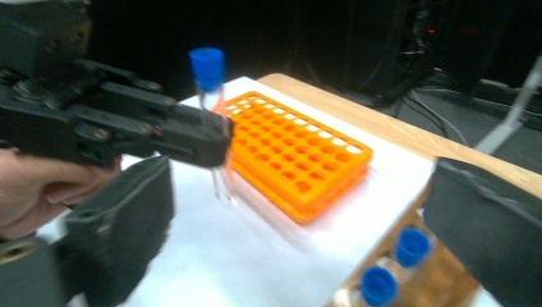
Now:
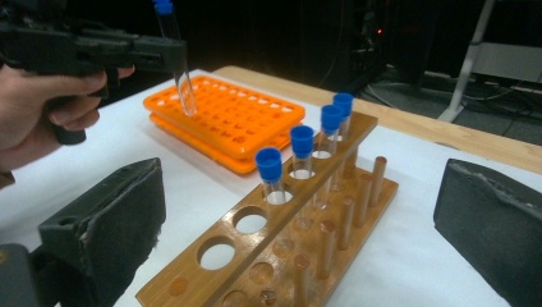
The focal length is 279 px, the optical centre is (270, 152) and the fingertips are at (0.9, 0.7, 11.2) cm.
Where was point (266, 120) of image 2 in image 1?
[332, 163]
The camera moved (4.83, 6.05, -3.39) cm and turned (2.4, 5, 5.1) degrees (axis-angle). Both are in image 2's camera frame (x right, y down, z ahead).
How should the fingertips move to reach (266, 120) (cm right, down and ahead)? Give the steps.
Same point in image 1: (332, 163)
Lens distortion: small
Corrected for the turn = (332, 163) rotated by (-2.4, -5, -5.1) degrees = (308, 170)
Shift in y = 170 − 120 = 50 px
Pixels from centre = 170 − 152 = 18 px
Depth = (focal length × move down − pixels from centre × move ahead) / shift = (279 × 6.05 − 18 × (-3.39)) / 50 = (1687.95 − (-61.02)) / 50 = 1748.97 / 50 = 35.0 cm
Right of the camera = (x − centre x) × depth / focal length = (266 − 270) × 35.0 / 279 = -0.5 cm
Down from the camera = (y − centre y) × depth / focal length = (120 − 152) × 35.0 / 279 = -4.0 cm
From the fingertips = (right, down, depth) − fingertips = (-0.5, -4.0, 35.0) − (0.9, 0.7, 11.2) = (-1.4, -4.7, 23.8) cm
Would closing now pinch that exact spot? no
